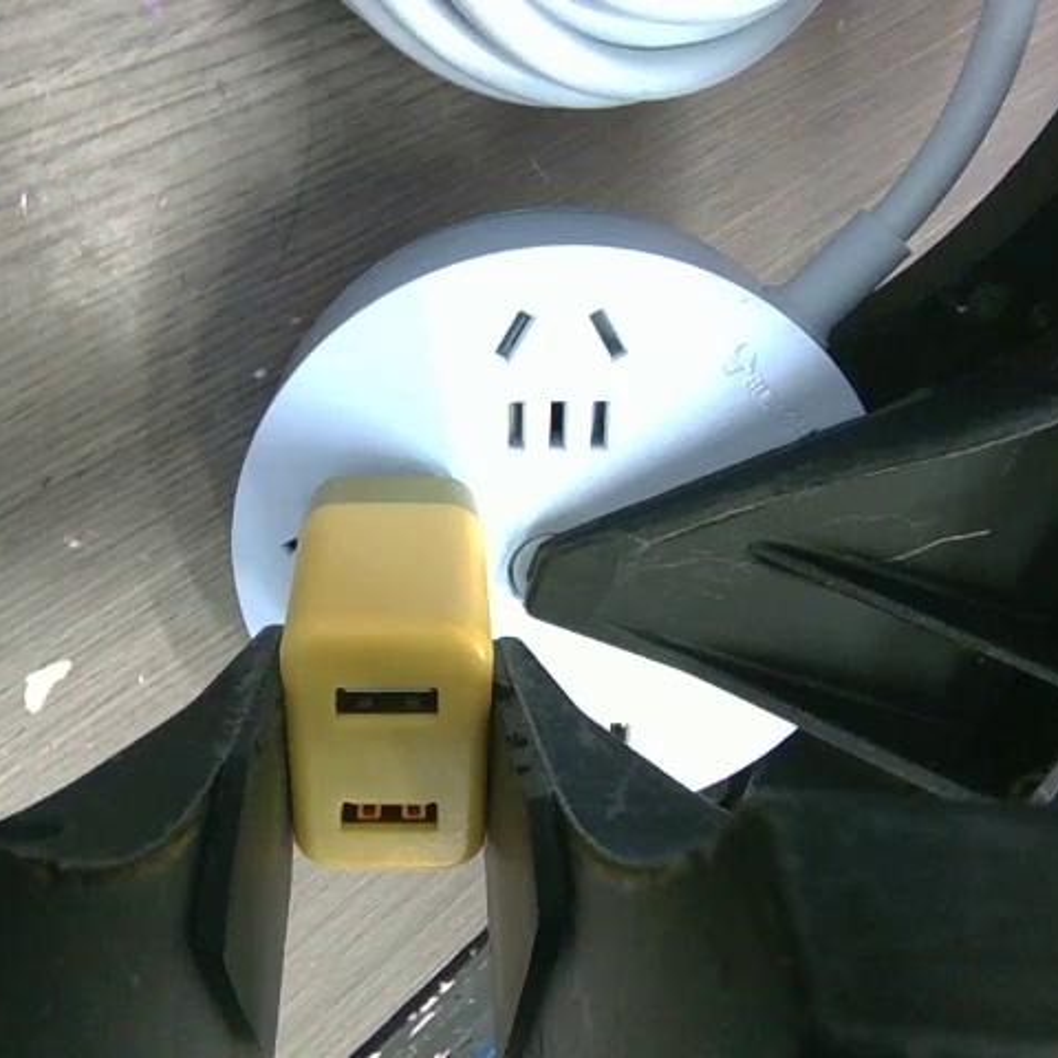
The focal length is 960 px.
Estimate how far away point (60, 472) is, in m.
0.156
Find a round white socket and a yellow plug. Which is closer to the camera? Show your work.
Round white socket: pixel (558, 362), depth: about 14.4 cm
Yellow plug: pixel (389, 655), depth: about 11.3 cm
Depths: 11.3 < 14.4
Closer to the camera: yellow plug
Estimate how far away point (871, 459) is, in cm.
13.1
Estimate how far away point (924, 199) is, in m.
0.164
